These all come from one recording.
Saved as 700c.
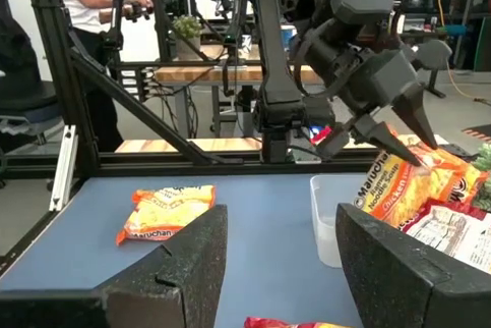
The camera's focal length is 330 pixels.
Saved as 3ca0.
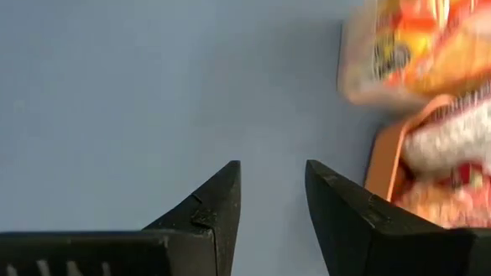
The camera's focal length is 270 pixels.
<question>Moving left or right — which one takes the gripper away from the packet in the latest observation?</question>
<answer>Left.</answer>
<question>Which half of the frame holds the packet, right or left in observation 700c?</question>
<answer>Right.</answer>
